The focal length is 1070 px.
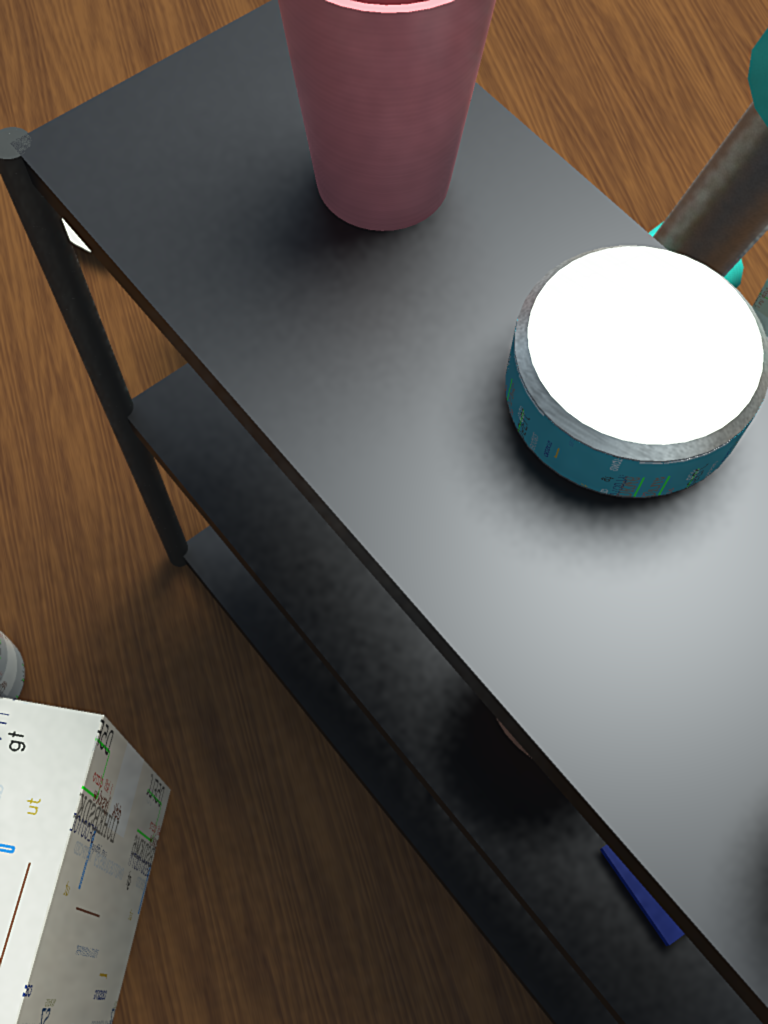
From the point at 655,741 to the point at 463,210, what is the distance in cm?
21.5

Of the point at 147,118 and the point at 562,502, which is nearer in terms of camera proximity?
the point at 562,502

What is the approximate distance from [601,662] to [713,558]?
54mm

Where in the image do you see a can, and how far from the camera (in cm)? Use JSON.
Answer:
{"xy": [635, 370], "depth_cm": 34.9}

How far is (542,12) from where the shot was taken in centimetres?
107.7

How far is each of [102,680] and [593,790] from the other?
53.0 centimetres

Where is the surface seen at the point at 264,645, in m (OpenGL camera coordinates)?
(-0.087, -0.097, -0.778)

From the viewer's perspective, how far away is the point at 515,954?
69.3 cm

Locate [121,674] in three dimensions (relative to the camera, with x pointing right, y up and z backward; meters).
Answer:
(-0.192, -0.119, -0.784)

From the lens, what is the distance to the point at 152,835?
71.6 centimetres

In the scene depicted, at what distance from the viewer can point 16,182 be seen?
1.442 ft

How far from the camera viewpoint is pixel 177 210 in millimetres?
418

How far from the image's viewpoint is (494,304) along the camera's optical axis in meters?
0.40

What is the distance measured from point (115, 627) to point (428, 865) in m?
0.29

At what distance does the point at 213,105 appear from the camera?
0.44m

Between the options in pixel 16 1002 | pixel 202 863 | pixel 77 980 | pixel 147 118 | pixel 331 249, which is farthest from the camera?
pixel 202 863

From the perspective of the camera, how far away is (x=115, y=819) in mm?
616

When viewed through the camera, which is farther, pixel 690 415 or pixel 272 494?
pixel 272 494
